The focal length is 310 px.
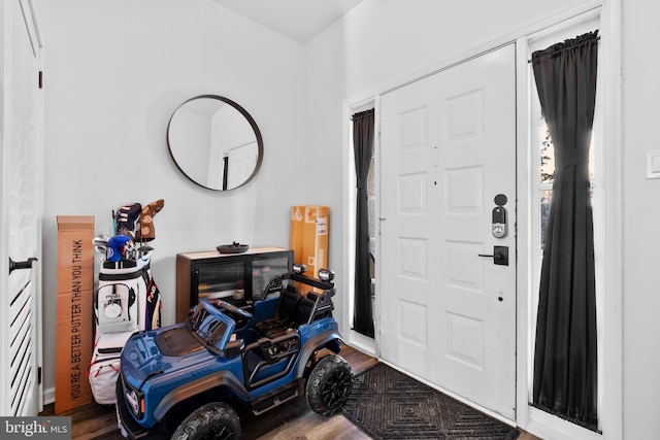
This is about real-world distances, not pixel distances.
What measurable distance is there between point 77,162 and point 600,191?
10.4 ft

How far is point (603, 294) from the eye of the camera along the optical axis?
5.09 ft

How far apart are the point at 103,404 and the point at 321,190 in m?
2.32

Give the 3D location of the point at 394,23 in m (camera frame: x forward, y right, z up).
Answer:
(2.47, 0.51, 1.56)

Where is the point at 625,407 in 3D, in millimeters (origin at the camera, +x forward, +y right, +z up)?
(1462, 1381, -877)

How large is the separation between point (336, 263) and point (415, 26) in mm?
2072

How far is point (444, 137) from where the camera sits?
214 centimetres

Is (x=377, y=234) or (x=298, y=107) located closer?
(x=377, y=234)

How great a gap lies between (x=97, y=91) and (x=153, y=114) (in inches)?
14.4

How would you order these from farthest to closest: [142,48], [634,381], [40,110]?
[142,48], [40,110], [634,381]

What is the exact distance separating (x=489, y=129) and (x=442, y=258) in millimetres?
878

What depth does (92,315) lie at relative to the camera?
79.4 inches

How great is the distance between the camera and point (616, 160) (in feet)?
4.88

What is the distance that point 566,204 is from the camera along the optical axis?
1663mm

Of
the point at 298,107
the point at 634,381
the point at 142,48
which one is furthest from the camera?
the point at 298,107

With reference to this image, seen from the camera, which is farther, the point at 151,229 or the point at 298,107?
the point at 298,107

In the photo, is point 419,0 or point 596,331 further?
point 419,0

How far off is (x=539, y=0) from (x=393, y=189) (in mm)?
1391

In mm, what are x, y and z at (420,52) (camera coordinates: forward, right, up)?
(2295, 662, 1233)

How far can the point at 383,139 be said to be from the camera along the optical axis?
2.57 metres

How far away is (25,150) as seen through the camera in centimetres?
154

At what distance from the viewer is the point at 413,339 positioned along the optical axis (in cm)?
237

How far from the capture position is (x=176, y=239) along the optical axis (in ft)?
8.49
